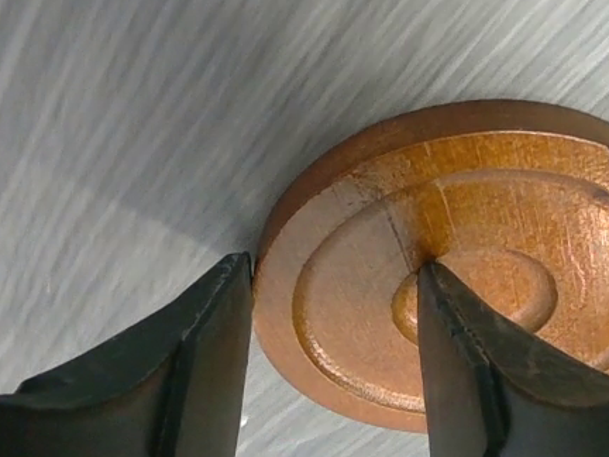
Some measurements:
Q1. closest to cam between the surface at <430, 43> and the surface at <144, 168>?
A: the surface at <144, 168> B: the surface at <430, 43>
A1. B

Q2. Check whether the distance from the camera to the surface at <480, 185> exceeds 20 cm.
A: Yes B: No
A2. B

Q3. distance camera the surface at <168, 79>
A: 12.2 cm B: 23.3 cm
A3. A

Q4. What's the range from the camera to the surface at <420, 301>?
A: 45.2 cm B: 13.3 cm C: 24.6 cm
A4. B

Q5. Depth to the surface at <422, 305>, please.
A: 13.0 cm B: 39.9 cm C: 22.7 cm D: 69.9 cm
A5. A

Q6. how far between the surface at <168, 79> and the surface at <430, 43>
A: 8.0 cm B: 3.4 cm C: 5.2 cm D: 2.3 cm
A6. C

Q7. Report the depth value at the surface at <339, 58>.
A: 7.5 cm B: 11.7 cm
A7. B

